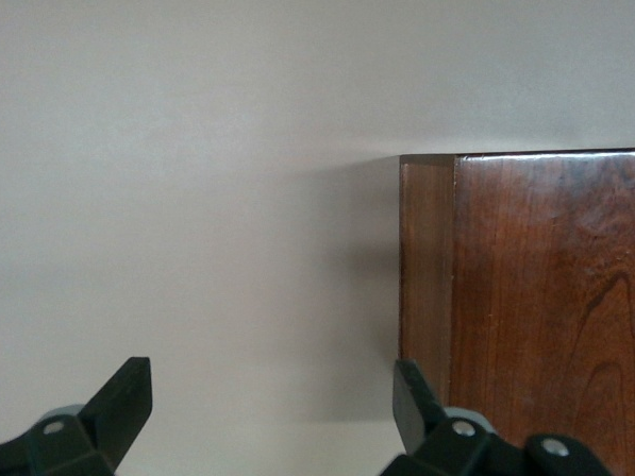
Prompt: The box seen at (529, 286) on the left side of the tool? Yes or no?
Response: No.

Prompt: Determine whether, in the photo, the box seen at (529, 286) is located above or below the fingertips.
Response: Above.

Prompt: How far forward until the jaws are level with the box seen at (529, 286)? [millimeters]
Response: 219

